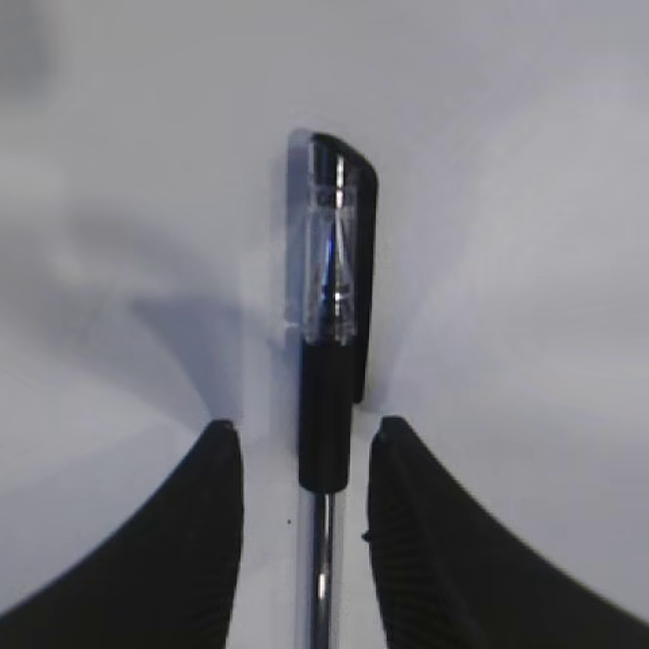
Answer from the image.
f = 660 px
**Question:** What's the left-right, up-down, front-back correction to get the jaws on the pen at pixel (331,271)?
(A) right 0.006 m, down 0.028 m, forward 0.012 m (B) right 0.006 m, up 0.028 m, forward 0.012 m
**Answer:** B

